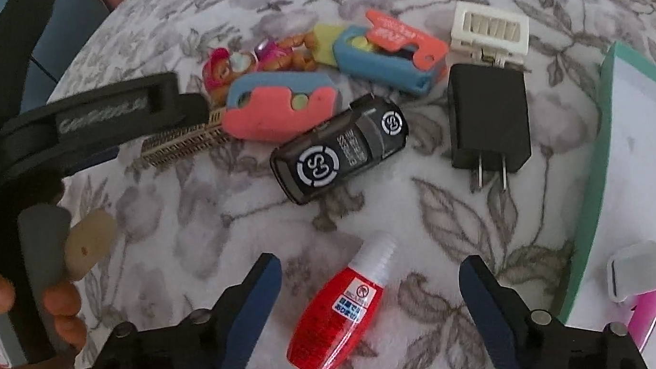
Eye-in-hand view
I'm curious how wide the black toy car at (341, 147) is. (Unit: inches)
about 1.2in
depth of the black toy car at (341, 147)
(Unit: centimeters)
about 13.2cm
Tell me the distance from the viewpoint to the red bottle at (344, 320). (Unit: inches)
about 4.5in
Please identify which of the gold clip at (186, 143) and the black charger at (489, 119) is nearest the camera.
the black charger
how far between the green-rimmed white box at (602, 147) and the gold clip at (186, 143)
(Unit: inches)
about 10.1in
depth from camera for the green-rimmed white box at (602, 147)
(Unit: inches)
about 4.8in
